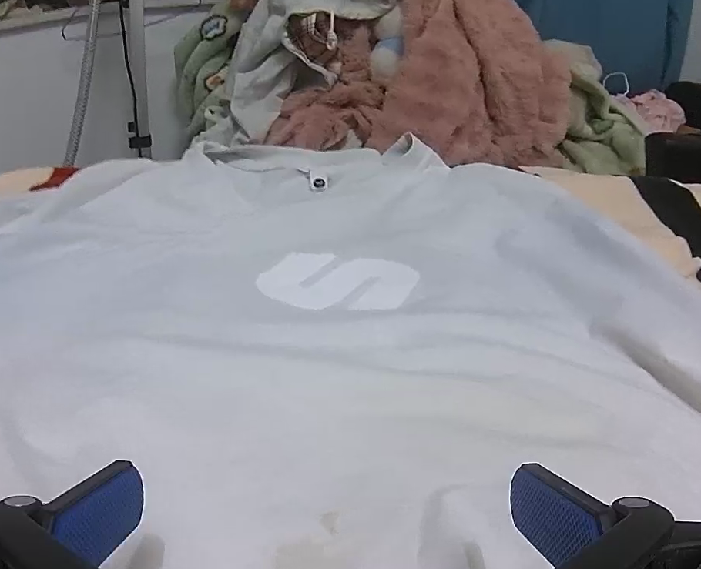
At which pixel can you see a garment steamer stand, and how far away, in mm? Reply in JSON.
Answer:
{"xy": [133, 48], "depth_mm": 1115}

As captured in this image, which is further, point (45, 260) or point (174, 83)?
point (174, 83)

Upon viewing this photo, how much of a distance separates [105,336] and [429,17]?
0.943 m

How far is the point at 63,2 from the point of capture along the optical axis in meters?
1.356

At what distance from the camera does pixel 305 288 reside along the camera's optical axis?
34.6cm

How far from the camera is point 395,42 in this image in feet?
3.444

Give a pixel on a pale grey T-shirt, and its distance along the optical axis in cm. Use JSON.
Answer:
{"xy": [292, 348], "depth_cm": 28.2}

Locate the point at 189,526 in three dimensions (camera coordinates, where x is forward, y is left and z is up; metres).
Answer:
(0.184, 0.057, -0.085)

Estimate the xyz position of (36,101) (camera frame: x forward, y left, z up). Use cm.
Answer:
(136.7, 86.4, 52.9)

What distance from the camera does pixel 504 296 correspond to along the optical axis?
36.5cm

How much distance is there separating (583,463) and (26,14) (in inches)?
66.32

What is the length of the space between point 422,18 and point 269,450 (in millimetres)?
981

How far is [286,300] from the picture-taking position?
0.331m

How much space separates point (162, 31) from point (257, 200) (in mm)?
1135

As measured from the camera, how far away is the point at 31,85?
1347 mm

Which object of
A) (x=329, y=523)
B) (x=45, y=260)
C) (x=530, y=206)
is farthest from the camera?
(x=530, y=206)

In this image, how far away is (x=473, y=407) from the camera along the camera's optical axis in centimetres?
25.2

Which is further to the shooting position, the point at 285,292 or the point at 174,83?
the point at 174,83

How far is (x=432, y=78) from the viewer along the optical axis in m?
0.993
